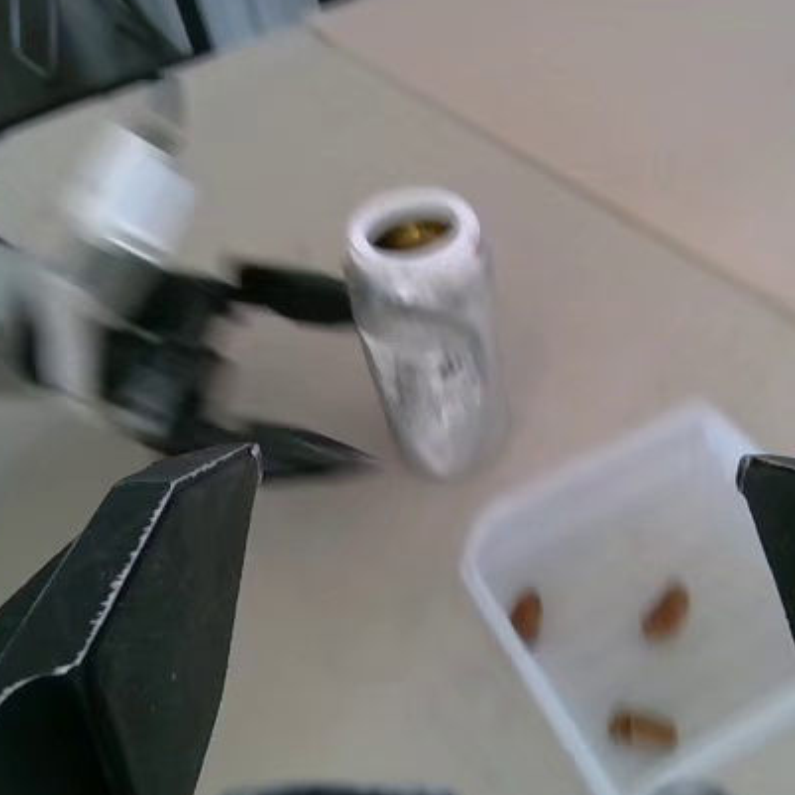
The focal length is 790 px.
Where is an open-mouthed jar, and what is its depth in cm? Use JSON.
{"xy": [427, 326], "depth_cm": 26.9}
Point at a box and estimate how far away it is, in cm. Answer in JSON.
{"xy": [645, 595], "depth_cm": 27.6}
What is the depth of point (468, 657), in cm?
26.9
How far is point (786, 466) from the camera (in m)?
0.092
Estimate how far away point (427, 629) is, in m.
0.278
